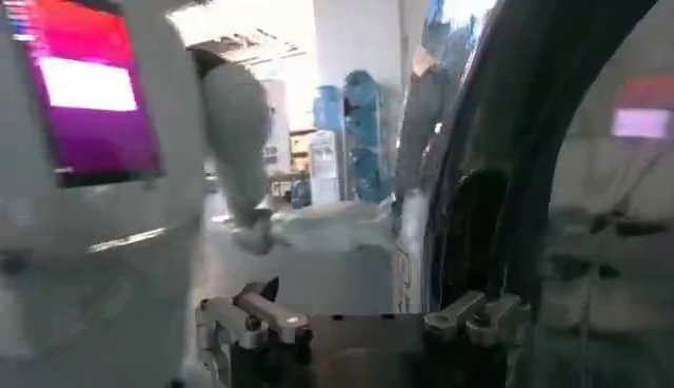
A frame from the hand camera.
Say the depth of the spot at pixel <382, 121>. Give it in metres. Answer in JSON.
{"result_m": 3.16}

Camera distance of the spot at pixel <280, 118>, in metres? Answer in JSON.
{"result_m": 3.42}

How much distance separates the camera from the spot at pixel <332, 55>, in metres? Answer in JSON.
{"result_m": 3.28}

The spot at pixel <306, 180> is how far from the camera, in metres? Answer in JSON.
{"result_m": 3.37}

Check: the spot at pixel <322, 131> nearer than 1.9 metres to camera? Answer in JSON.
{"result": false}

